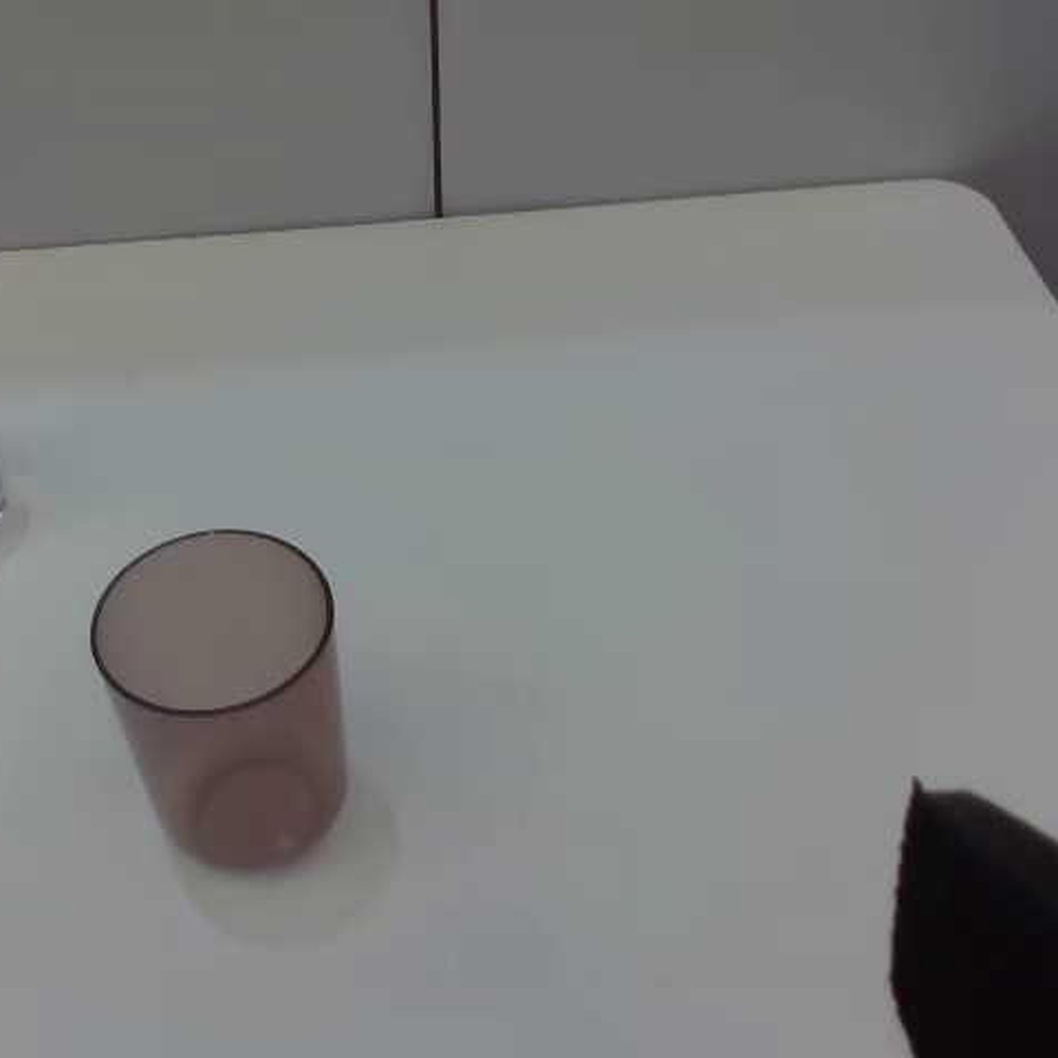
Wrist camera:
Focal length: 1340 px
grip width for the mauve cup @ [214, 627]	6.3 cm
the mauve cup @ [214, 627] span	10.3 cm
